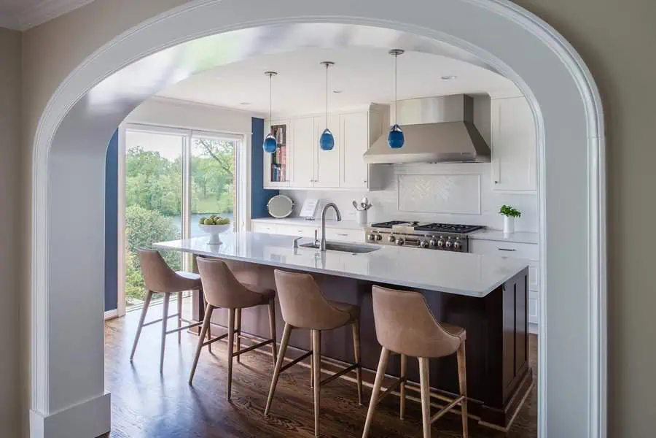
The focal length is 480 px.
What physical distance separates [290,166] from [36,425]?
460 centimetres

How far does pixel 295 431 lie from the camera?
2838mm

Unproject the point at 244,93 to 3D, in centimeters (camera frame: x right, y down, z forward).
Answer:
(-91, -137, 527)

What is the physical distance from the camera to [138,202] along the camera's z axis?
5.47 m

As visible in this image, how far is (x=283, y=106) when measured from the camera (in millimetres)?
6180

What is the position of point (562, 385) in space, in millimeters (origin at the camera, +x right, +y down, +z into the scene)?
(633, 450, 1304)

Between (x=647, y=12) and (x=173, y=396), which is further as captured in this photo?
(x=173, y=396)

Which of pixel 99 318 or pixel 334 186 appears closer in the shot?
pixel 99 318

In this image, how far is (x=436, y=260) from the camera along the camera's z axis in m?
3.38

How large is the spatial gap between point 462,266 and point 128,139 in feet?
13.0

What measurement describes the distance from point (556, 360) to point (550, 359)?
15mm

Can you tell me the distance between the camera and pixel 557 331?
131 cm

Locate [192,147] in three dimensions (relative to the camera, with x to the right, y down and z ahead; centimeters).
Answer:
(-169, -90, 603)

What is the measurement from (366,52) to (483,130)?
230 centimetres

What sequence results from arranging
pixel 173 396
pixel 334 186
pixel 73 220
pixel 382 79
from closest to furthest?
pixel 73 220 < pixel 173 396 < pixel 382 79 < pixel 334 186

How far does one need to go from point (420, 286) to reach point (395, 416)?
954 mm

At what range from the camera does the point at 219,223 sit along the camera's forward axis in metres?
4.08

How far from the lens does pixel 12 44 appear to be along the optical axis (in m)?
2.82

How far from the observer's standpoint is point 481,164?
5500mm

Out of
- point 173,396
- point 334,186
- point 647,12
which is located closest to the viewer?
point 647,12

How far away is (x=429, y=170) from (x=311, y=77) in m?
2.11

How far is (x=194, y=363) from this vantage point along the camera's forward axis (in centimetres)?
348

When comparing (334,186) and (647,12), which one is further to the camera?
(334,186)
